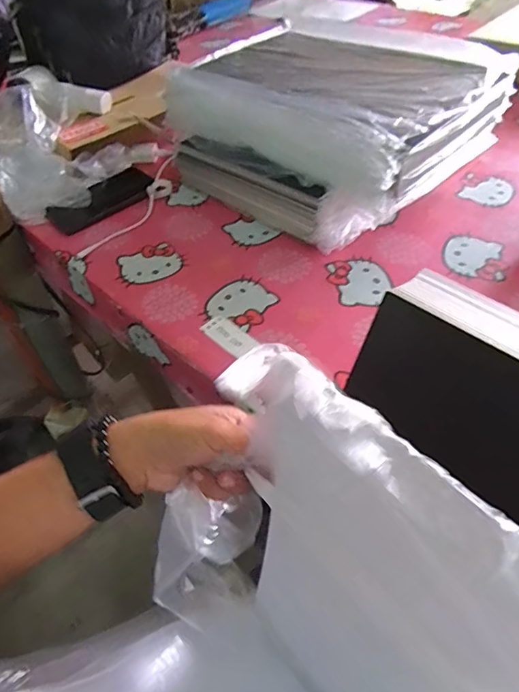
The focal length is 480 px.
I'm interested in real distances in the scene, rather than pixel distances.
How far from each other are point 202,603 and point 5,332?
1072 millimetres

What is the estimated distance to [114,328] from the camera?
638mm

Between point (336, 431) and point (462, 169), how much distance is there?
0.662 metres

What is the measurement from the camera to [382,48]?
2.395 feet

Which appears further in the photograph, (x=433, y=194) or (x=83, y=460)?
(x=433, y=194)

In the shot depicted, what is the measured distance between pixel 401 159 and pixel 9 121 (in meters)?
0.552

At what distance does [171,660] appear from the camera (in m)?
0.339

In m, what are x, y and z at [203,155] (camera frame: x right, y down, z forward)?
(-0.082, -0.278, 0.694)

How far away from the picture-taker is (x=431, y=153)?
571mm

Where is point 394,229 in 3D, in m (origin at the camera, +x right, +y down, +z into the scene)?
(0.177, -0.155, 0.646)

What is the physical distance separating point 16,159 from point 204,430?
0.578 meters

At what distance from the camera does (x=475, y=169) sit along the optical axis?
2.372ft

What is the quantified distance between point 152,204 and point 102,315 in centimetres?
18.9

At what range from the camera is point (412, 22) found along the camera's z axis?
1240 mm

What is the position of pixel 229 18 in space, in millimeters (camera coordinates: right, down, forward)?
(-79, -871, 1254)

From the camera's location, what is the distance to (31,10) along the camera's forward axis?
667 mm

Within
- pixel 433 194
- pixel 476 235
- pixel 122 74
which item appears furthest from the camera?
pixel 122 74

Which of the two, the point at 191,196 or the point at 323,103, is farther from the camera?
the point at 191,196

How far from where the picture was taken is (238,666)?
0.388 metres

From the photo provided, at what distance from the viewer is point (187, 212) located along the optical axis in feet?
2.280

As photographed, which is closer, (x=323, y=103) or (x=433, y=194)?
(x=323, y=103)

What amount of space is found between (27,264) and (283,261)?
16.19 inches

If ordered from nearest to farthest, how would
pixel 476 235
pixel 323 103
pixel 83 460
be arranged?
pixel 83 460
pixel 323 103
pixel 476 235
